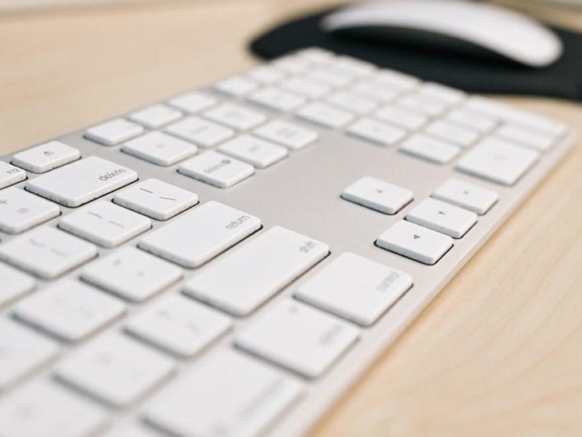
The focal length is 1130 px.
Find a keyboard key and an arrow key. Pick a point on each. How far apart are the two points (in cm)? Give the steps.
Keyboard key: pixel (256, 271), depth ≈ 28.6 cm
Arrow key: pixel (416, 241), depth ≈ 31.0 cm
Offset across the image ≈ 4.3 cm
Depth offset = 31.0 - 28.6 = 2.4 cm
Distance = √(offset across the image² + depth offset²) = √(4.3² + 2.4²) = 4.9 cm
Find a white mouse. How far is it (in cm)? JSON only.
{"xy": [449, 27], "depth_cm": 49.2}
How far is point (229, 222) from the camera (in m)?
0.31
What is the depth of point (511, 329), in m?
0.29
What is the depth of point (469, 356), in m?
0.28
